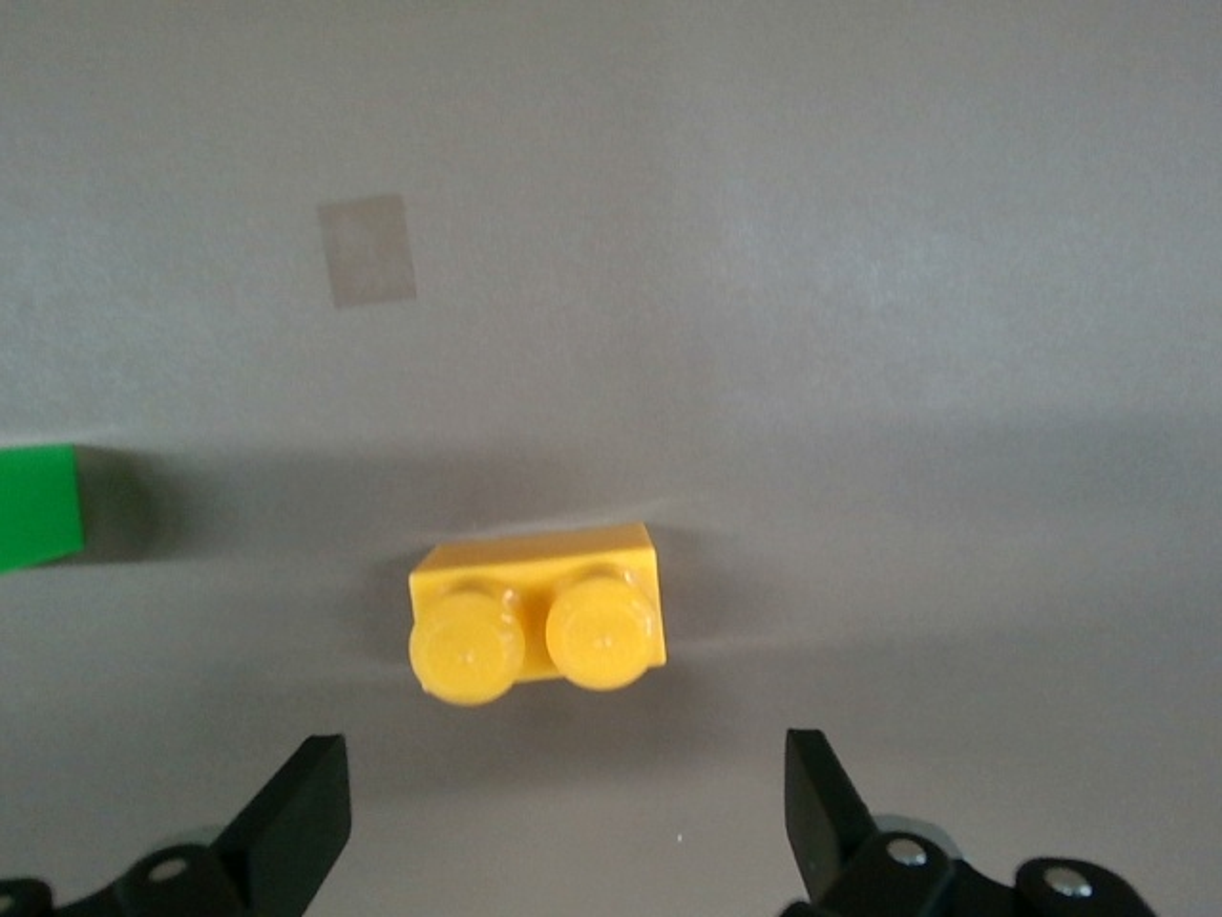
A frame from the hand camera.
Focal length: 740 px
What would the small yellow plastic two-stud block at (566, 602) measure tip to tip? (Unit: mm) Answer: Approximately 59 millimetres
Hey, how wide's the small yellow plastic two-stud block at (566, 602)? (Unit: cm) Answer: Approximately 3.9 centimetres
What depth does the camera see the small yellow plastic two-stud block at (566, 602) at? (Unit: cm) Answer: Approximately 17.7 centimetres
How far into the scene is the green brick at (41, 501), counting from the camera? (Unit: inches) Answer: Approximately 7.7 inches
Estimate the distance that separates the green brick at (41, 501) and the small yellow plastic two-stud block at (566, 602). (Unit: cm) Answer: Approximately 14.5 centimetres
